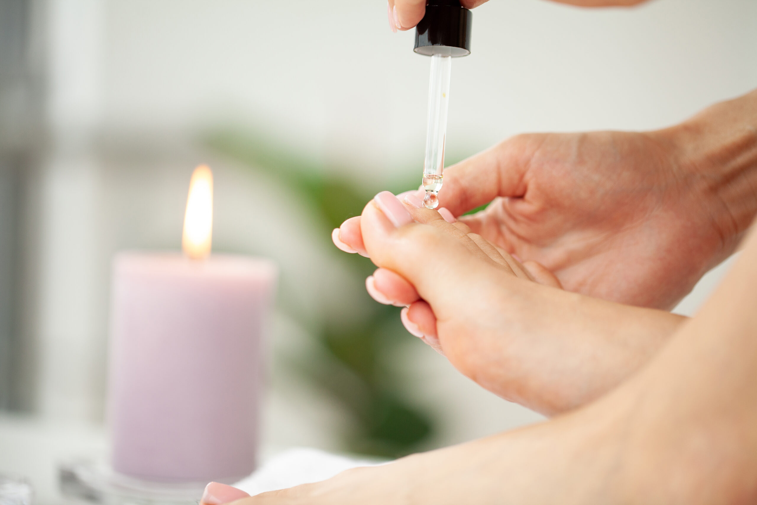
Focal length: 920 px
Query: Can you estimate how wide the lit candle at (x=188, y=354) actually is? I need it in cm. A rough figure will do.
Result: 6 cm
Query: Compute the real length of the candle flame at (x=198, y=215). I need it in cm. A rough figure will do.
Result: 4 cm
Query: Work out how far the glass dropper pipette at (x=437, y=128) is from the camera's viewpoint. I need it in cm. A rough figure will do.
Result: 38 cm
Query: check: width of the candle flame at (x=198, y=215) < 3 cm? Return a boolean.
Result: true
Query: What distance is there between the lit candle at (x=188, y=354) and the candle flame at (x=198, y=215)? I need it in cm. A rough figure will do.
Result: 8 cm
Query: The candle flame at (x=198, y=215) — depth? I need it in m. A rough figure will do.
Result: 0.43 m
